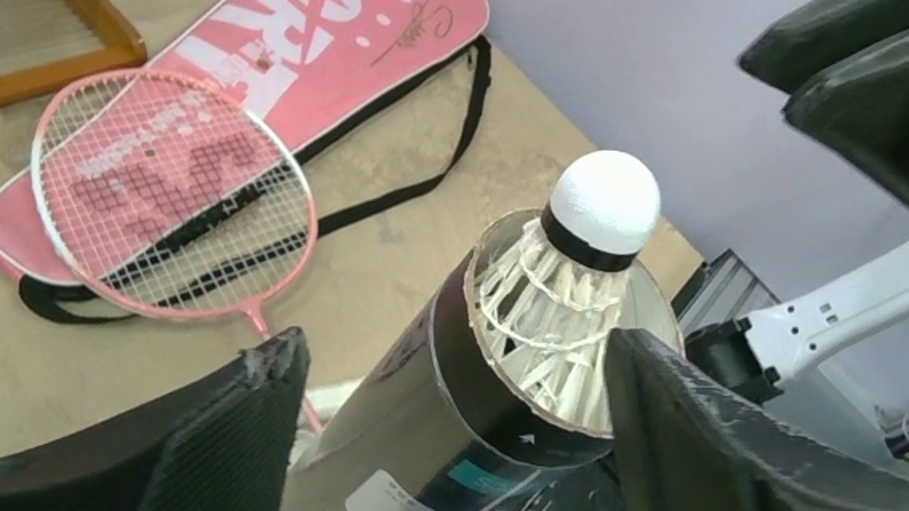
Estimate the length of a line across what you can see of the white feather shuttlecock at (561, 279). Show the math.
Real size ≈ 3.4 cm
Opposite edges: (492, 263), (624, 295)
Size in the image = √((624 - 492)² + (295 - 263)²) = 136 px
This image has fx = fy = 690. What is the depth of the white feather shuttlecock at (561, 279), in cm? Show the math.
Distance = focal length × real size / size in the image = 690 × 3.4 / 136 = 17.2 cm
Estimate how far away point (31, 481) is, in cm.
6.7
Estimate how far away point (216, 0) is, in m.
0.732
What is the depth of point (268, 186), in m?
0.597
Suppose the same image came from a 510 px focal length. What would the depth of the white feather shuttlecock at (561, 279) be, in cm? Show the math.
Distance = focal length × real size / size in the image = 510 × 3.4 / 136 = 12.8 cm
